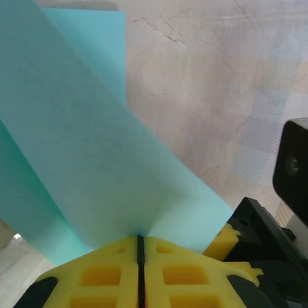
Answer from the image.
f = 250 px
the part-folded turquoise sheet at pixel 66,142 depth (from camera) (millimetres) = 72
direct distance pixel 266,243–the part-folded turquoise sheet at pixel 66,142 (millimetres) = 115
pixel 299,275 range from camera (millimetres) = 113
